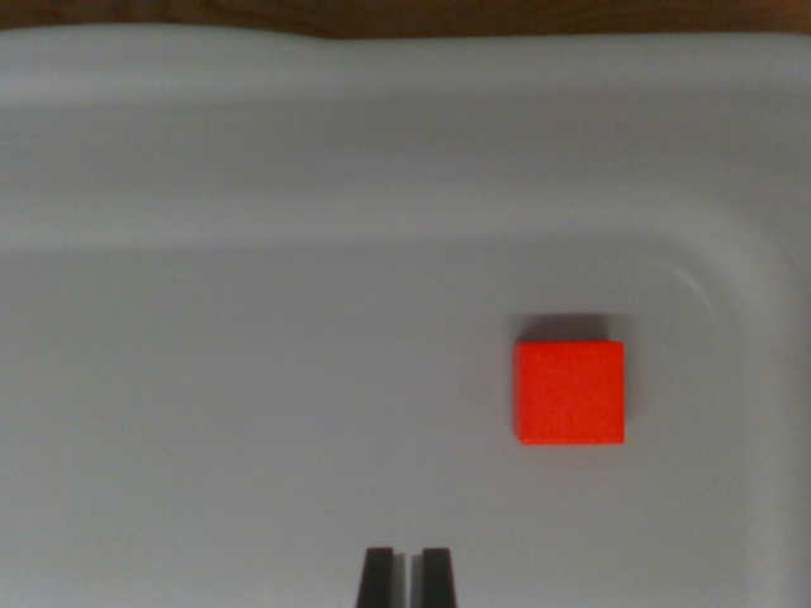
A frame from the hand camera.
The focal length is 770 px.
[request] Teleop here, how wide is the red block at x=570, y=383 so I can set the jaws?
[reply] roughly 1.8 inches
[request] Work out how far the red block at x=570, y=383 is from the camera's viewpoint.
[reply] It's roughly 13.1 inches from the lens.
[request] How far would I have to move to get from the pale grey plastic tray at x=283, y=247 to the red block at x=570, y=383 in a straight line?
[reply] That's roughly 5.5 inches.
